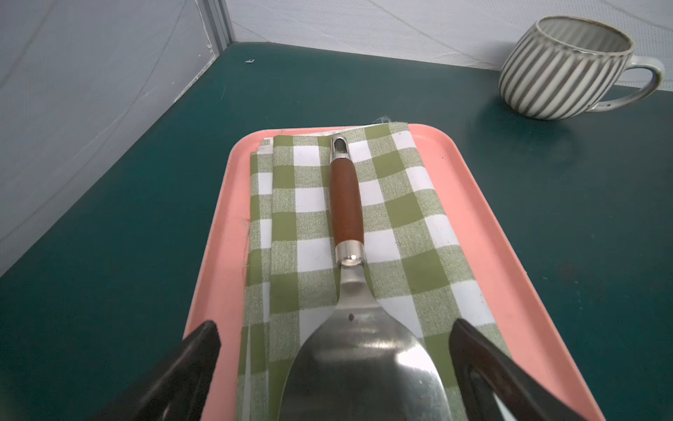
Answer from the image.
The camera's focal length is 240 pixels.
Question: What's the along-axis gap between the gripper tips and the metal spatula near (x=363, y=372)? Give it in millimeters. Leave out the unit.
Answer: 6

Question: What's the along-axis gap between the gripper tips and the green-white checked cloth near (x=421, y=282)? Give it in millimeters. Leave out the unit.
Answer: 53

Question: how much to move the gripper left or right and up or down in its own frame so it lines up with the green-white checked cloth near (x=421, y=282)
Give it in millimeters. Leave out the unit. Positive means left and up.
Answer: (-58, -25)

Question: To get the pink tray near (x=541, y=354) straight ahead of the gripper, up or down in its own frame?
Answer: down

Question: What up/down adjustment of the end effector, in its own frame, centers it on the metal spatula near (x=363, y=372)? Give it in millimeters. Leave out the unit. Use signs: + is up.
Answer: -33

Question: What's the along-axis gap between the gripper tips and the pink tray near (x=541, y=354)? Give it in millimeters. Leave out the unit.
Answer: 26

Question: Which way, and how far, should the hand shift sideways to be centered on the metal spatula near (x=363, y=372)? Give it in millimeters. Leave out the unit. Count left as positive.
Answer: -14

